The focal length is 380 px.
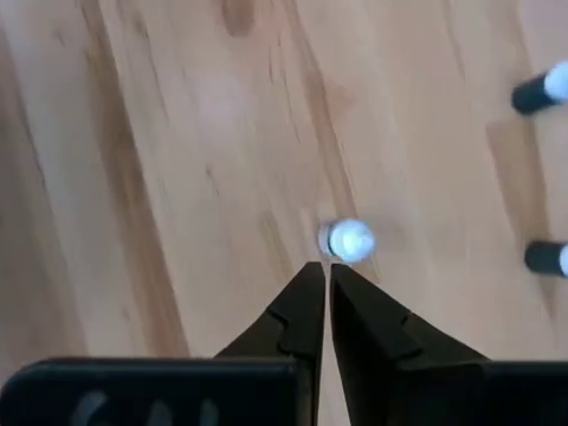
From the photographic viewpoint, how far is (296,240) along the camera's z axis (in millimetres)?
193

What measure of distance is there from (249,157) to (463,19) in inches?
5.62

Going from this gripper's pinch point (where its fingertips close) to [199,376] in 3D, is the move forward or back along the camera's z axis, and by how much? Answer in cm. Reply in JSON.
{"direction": "back", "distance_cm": 7.5}

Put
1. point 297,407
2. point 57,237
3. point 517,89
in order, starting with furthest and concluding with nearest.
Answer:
point 517,89
point 57,237
point 297,407

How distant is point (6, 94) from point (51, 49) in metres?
0.03

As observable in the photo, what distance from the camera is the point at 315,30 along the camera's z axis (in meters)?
0.20

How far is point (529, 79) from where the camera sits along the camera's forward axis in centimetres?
21.1

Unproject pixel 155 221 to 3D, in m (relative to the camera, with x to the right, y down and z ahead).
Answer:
(-0.062, 0.004, 0.187)

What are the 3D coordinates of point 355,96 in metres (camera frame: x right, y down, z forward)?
(0.038, -0.061, 0.200)

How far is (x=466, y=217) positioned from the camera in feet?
0.67

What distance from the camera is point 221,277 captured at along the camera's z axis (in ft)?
0.62

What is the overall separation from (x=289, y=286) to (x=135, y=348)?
0.419 feet

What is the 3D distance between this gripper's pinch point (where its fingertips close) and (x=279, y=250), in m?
0.08

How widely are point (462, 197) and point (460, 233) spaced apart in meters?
0.02

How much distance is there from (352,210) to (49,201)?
5.74 inches

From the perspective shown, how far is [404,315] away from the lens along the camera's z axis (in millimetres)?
74

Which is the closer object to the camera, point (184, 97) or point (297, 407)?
point (297, 407)

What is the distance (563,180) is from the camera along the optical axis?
210 mm

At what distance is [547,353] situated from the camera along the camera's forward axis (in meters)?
0.20

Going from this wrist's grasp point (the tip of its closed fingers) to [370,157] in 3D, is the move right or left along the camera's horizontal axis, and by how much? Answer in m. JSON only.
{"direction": "right", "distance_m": 0.032}

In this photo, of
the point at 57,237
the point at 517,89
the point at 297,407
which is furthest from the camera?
the point at 517,89

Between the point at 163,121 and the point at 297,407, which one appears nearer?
the point at 297,407

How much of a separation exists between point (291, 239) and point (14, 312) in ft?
0.43

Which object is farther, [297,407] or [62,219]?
[62,219]

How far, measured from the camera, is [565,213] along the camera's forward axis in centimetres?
20.9

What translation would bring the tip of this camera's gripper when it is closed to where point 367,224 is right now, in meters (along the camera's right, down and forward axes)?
(0.029, -0.014, 0.088)

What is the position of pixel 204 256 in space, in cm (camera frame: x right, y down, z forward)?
(-3.9, 2.1, 18.8)
